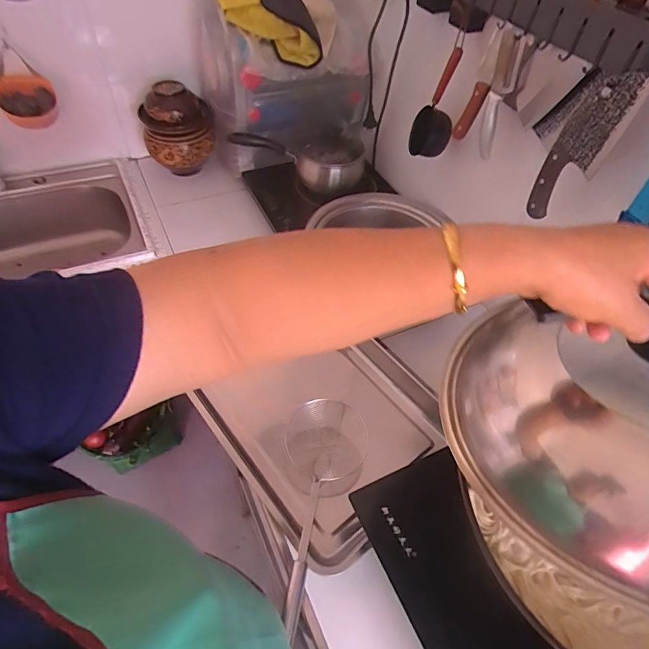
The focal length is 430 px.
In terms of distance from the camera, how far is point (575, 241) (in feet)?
0.831

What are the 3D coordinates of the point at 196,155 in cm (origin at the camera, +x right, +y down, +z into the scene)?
(-35.0, -46.0, 117.3)

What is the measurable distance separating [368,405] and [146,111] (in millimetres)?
973

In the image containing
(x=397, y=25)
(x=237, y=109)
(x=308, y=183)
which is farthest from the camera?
(x=308, y=183)

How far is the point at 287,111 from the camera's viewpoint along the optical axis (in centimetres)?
112.5

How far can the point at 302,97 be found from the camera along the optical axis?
3.580ft

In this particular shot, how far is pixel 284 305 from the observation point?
0.262m

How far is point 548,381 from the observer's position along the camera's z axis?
40.3 cm

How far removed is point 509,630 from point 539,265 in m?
0.601

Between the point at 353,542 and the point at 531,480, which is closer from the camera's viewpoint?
the point at 531,480

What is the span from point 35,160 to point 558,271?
4.428 ft

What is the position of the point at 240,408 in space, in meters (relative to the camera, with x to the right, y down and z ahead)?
(-0.152, 0.152, 0.775)

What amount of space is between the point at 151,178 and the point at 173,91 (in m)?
0.268

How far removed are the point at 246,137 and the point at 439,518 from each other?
953 millimetres

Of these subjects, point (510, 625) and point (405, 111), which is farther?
point (405, 111)

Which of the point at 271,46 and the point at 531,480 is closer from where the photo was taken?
the point at 531,480

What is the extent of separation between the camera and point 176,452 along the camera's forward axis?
1409 millimetres

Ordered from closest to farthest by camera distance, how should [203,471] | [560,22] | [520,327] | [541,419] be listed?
1. [541,419]
2. [520,327]
3. [560,22]
4. [203,471]

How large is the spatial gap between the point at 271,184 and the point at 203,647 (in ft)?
3.727

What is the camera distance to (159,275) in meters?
0.263

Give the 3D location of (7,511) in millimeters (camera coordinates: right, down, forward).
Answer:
(-136, 80, 184)

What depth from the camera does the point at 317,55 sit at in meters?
1.006

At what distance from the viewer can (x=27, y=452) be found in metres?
0.207
